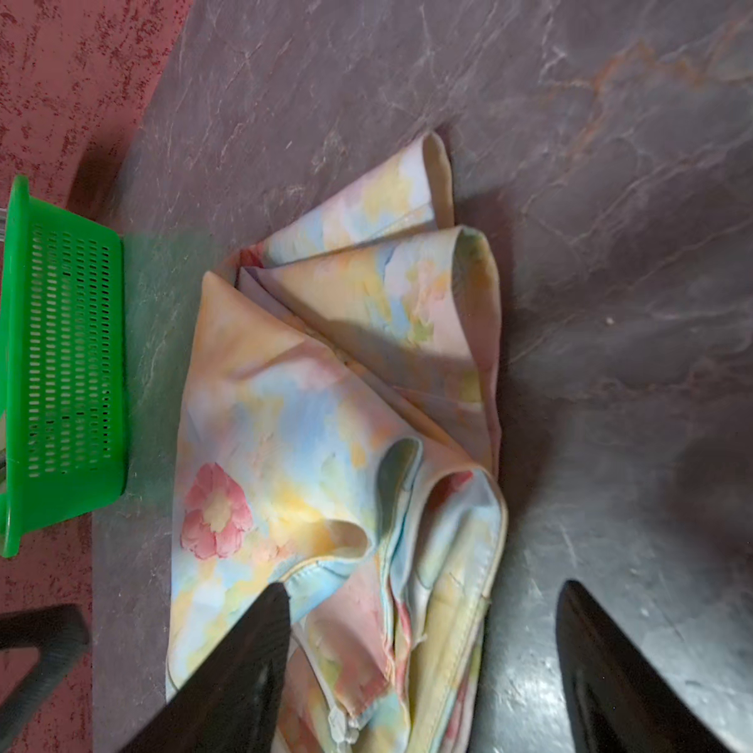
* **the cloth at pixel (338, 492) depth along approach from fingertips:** 42 mm
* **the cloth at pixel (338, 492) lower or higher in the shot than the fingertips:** higher
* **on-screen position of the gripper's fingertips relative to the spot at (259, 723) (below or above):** above
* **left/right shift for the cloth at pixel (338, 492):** 23 mm left
